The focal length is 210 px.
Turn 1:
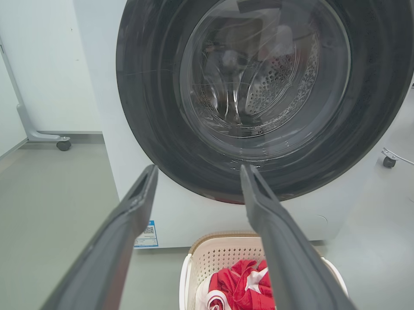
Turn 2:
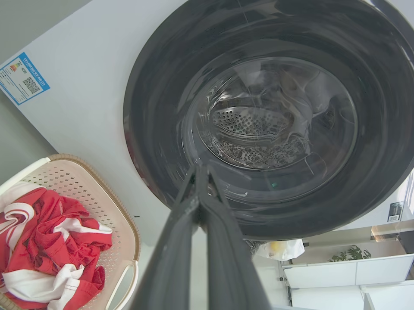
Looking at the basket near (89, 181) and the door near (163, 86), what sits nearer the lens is the door.
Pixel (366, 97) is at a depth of 30.4 cm.
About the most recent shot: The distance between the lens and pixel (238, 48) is 30.4 cm.
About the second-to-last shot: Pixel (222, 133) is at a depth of 44.5 cm.
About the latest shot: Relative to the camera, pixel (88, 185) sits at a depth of 42.7 cm.
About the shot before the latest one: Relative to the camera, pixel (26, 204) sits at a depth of 73.8 cm.
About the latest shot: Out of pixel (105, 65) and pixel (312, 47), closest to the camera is pixel (312, 47).
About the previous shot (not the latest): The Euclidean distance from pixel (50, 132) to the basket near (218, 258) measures 119.3 cm.
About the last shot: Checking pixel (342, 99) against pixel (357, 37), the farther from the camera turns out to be pixel (342, 99).
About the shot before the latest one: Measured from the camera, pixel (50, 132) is 115.5 cm away.
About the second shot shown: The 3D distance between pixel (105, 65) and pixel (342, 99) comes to 37.8 cm.
